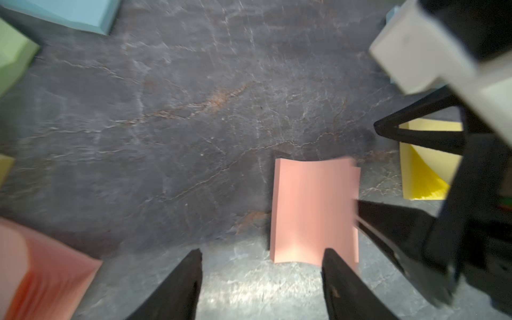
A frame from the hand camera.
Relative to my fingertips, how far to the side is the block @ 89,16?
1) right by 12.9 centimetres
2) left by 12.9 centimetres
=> 2)
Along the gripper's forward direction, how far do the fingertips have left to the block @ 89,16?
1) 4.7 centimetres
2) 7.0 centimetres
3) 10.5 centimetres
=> 3)
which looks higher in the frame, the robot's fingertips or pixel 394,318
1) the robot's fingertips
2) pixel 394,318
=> 1)
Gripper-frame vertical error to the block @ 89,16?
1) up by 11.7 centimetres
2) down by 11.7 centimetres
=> 1)
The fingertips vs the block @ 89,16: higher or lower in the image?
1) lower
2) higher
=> 1)
